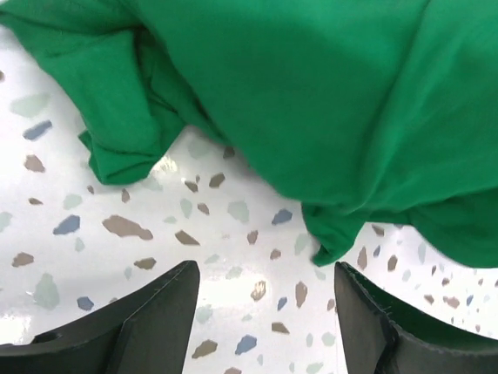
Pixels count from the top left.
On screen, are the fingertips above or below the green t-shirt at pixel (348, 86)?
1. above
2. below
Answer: 2
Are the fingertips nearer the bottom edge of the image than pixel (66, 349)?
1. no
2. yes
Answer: 1
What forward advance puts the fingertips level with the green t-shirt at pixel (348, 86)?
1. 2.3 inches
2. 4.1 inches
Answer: 1
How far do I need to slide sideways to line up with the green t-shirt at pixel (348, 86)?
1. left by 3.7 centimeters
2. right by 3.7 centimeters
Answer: 2
